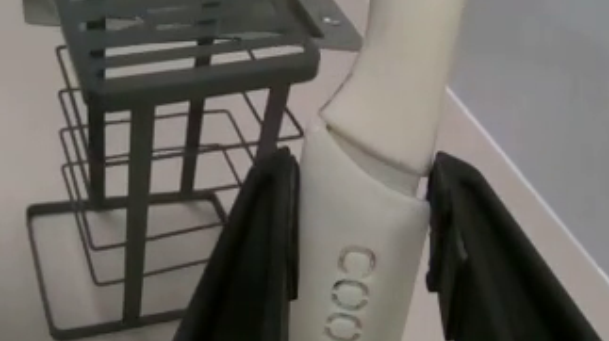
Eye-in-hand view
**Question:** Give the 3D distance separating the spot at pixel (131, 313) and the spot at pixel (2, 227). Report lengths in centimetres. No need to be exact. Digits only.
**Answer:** 12

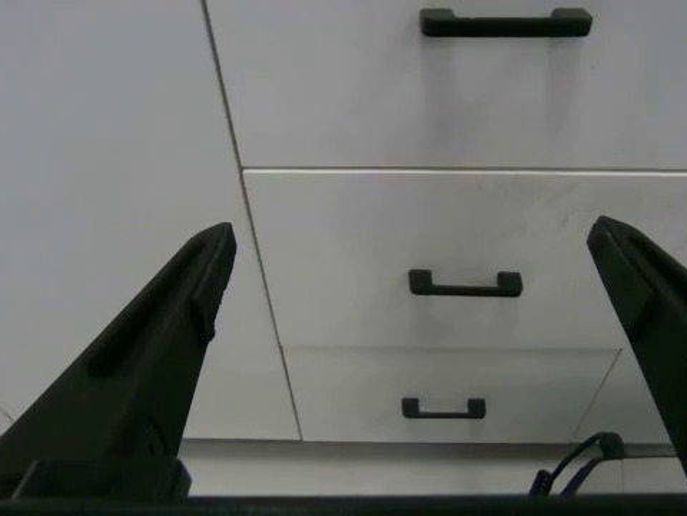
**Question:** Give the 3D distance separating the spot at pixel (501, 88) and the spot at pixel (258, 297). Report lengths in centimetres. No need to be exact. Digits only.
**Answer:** 28

